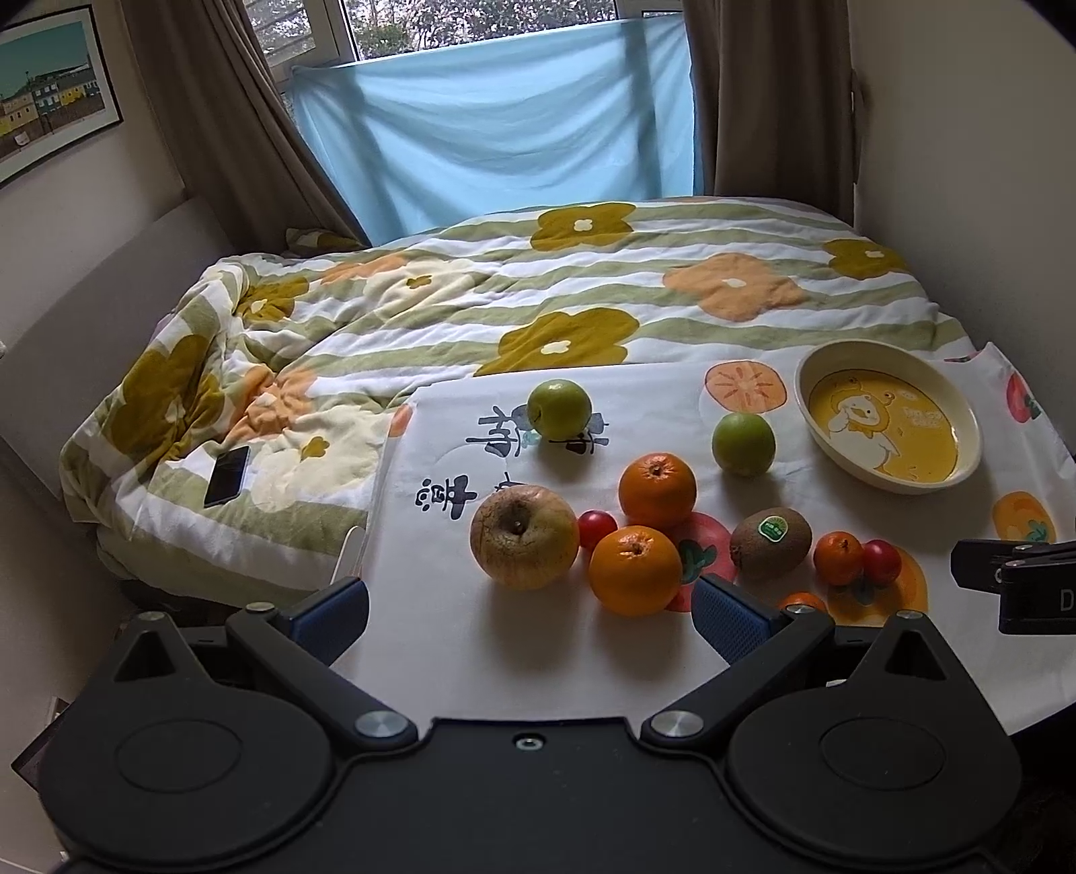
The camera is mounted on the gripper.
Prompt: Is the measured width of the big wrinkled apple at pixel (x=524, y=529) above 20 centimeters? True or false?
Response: False.

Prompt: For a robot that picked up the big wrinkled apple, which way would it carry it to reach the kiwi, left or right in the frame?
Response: Right.

